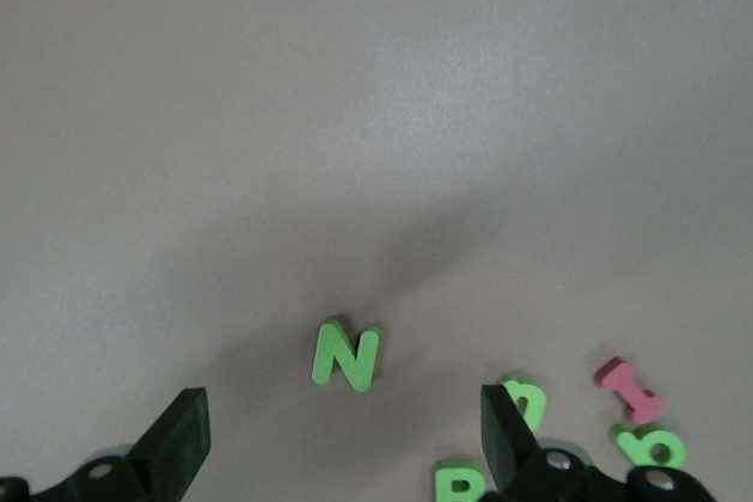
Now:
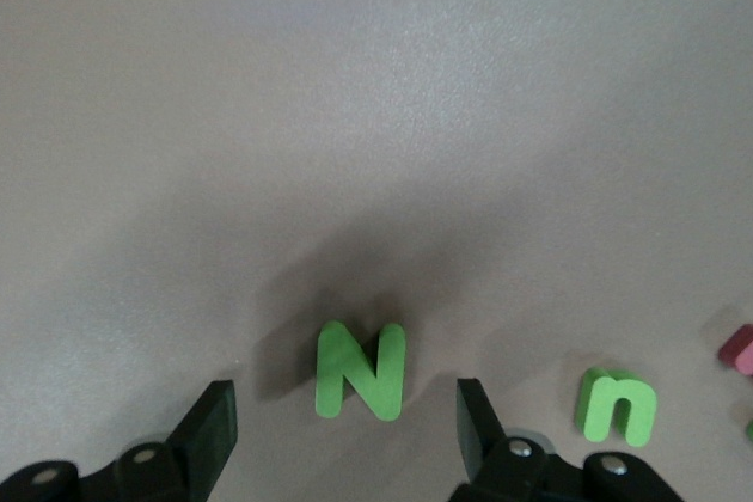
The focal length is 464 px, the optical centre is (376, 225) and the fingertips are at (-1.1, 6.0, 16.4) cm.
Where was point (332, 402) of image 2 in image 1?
[324, 373]
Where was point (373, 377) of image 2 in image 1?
[354, 360]
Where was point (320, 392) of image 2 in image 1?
[316, 365]
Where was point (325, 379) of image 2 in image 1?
[321, 357]
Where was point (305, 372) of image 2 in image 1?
[307, 351]
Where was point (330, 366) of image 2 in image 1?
[325, 348]
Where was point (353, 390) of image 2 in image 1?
[339, 367]
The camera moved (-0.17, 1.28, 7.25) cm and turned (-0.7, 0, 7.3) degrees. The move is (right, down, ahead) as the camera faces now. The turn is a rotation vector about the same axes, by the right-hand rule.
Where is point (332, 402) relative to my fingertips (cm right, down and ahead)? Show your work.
In image 1: (324, 373)
Lens distortion: small
Corrected for the turn = (324, 373) rotated by (0.7, 0, -7.3) degrees = (343, 372)
Disparity in y = 372 - 402 = -30 px
Pixels from centre = 372 - 225 = 147 px
Depth = (focal length * move down - pixels from centre * move ahead) / disparity = (464 * 1.28 - 147 * 7.25) / (-30) = (593.92 - 1065.75) / (-30) = -471.83 / (-30) = 15.7 cm
Right of the camera = (x - centre x) * depth / focal length = (332 - 376) * 15.7 / 464 = -1.5 cm
Down from the camera = (y - centre y) * depth / focal length = (402 - 225) * 15.7 / 464 = 6.0 cm
From the fingertips = (right, down, depth) - fingertips = (-1.5, 6.0, 15.7) - (-1.1, 6.0, 16.4) = (-0.4, 0.0, -0.7) cm
Between the fingers? yes
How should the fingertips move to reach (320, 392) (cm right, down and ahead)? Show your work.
In image 1: (316, 365)
Lens distortion: small
Corrected for the turn = (316, 365) rotated by (0.7, 0, -7.3) degrees = (334, 365)
Disparity in y = 365 - 392 = -27 px
Pixels from centre = 365 - 225 = 140 px
Depth = (focal length * move down - pixels from centre * move ahead) / disparity = (464 * 1.28 - 140 * 7.25) / (-27) = (593.92 - 1015) / (-27) = -421.08 / (-27) = 15.6 cm
Right of the camera = (x - centre x) * depth / focal length = (320 - 376) * 15.6 / 464 = -1.9 cm
Down from the camera = (y - centre y) * depth / focal length = (392 - 225) * 15.6 / 464 = 5.6 cm
From the fingertips = (right, down, depth) - fingertips = (-1.9, 5.6, 15.6) - (-1.1, 6.0, 16.4) = (-0.8, -0.4, -0.8) cm
Between the fingers? yes
